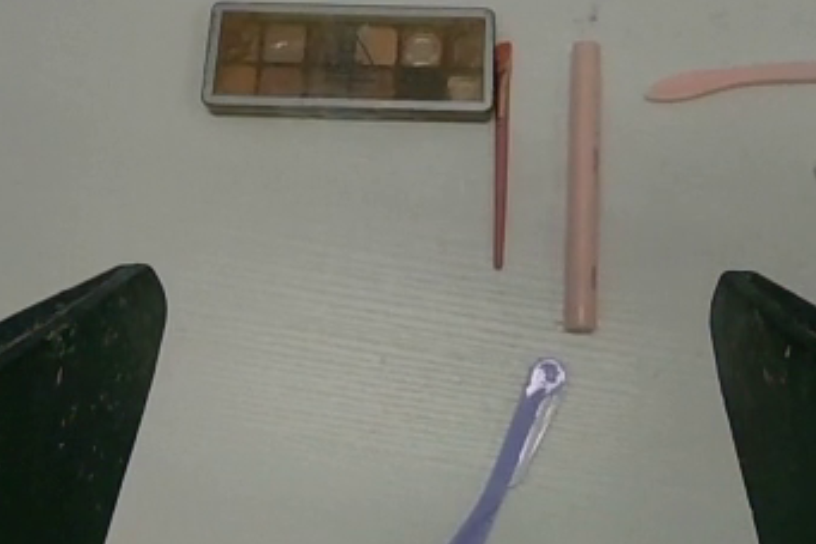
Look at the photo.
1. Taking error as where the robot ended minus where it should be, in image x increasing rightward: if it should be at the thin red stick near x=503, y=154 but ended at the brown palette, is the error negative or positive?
negative
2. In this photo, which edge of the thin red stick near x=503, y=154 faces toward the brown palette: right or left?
left
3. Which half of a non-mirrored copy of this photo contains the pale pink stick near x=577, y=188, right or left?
right
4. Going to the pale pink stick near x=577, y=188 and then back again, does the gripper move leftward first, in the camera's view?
no
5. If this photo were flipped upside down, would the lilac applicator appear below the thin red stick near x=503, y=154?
no
